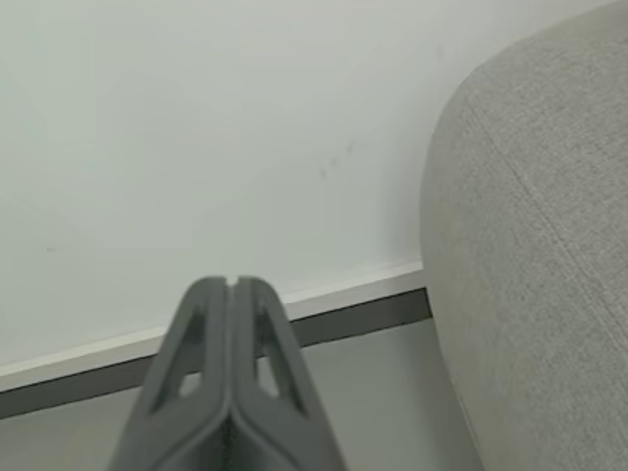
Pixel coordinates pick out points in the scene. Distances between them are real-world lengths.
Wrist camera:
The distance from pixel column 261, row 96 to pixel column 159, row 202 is 5 inches.
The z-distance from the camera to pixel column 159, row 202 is 26 inches.
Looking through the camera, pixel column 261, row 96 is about 25 inches away.
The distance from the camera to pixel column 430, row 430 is 26 inches.
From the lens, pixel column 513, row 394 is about 13 inches away.
